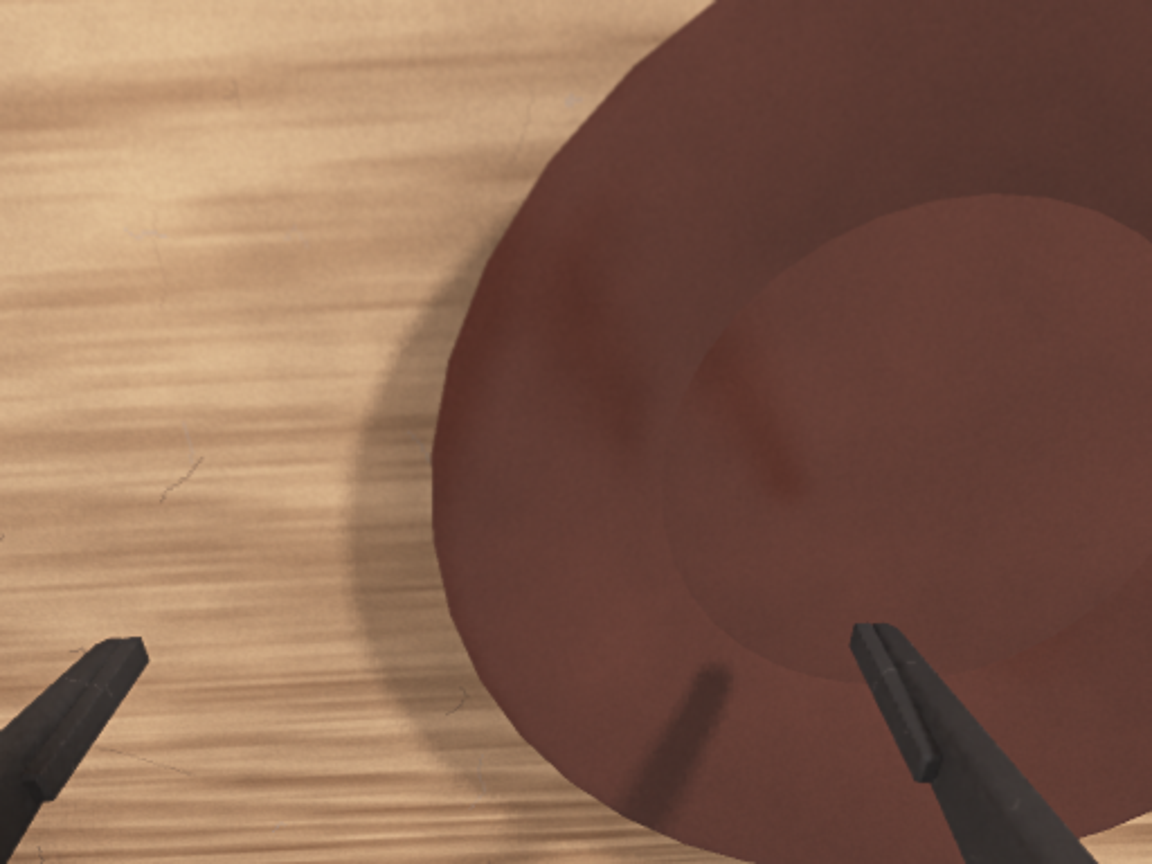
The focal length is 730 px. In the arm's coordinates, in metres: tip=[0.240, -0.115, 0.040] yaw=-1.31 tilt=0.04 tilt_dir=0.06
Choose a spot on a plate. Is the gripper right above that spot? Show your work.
Plate: at (822, 421)
Spot straight below the gripper: (504, 604)
Offset right in the image ≈ 0.048 m
Offset up in the image ≈ 0.024 m
Image right, in the arm's axes = (cos(yaw), sin(yaw)) = (cos(-1.31), sin(-1.31)) = (0.258, -0.966)
Image up, in the arm's axes = (-sin(yaw), cos(yaw)) = (0.966, 0.258)
Move = offset right × image right + offset up × image up = 0.048 × (0.258, -0.966) + 0.024 × (0.966, 0.258) = (0.036, -0.040) m
New position = tip + move = (0.240, -0.115) + (0.036, -0.040) = (0.276, -0.155) m
Length of the move = √(0.036² + (-0.040)²) = 0.054 m
Lined up (within 0.02 m)? 0.054 ≥ 0.02, so no
